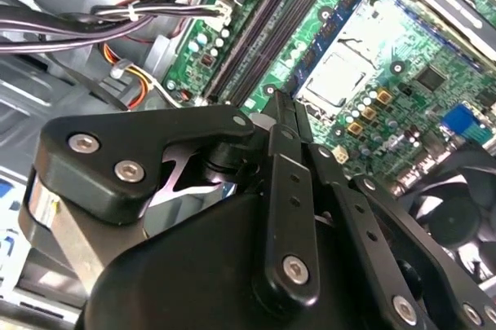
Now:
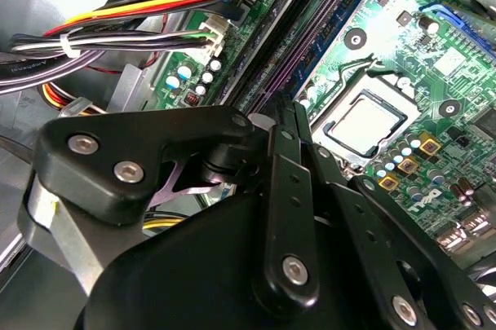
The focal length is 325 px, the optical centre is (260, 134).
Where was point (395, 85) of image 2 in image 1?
[356, 49]
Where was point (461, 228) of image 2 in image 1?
[416, 169]
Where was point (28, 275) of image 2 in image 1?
hidden
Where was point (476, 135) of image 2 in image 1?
[419, 89]
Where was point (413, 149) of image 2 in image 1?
[372, 100]
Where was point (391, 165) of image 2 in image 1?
[357, 113]
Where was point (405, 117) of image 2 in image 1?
[364, 74]
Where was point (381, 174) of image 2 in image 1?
[349, 120]
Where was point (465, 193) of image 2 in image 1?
[414, 135]
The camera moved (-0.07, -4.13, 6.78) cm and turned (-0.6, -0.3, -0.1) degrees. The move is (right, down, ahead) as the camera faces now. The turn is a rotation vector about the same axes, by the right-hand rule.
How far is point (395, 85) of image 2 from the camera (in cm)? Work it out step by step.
Match in image 1: (356, 49)
Lens distortion: small
Corrected for the turn = (356, 49) rotated by (0.6, 0.3, 0.1) degrees = (358, 45)
Shift in y = 45 - 85 = -40 px
Pixels from centre = 45 - 134 = -89 px
Depth = (focal length * move down - pixels from centre * move ahead) / shift = (325 * (-4.13) - (-89) * 6.78) / (-40) = (-1342.25 - (-603.42)) / (-40) = -738.83 / (-40) = 18.5 cm
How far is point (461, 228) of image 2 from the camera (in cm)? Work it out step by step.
Match in image 1: (416, 169)
Lens distortion: small
Corrected for the turn = (416, 169) rotated by (0.6, 0.3, 0.1) degrees = (418, 166)
Shift in y = 166 - 228 = -62 px
Pixels from centre = 166 - 134 = 32 px
Depth = (focal length * move down - pixels from centre * move ahead) / shift = (325 * (-4.13) - 32 * 6.78) / (-62) = (-1342.25 - 216.96) / (-62) = -1559.21 / (-62) = 25.1 cm
